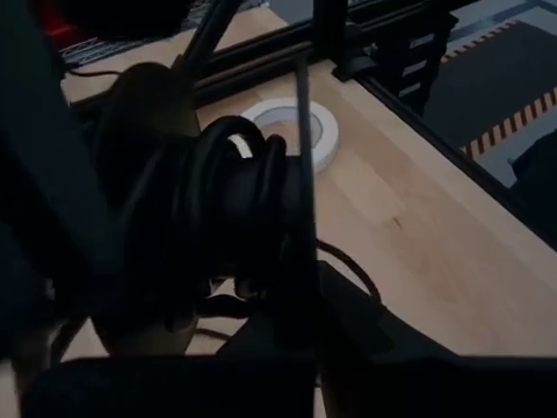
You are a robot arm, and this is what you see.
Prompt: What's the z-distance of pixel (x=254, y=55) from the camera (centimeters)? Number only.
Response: 49.6

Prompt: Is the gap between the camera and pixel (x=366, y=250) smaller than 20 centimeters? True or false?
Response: false

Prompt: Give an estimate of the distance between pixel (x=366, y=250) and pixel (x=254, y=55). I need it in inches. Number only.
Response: 12.2

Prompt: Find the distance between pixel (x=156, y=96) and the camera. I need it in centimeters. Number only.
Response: 9.8

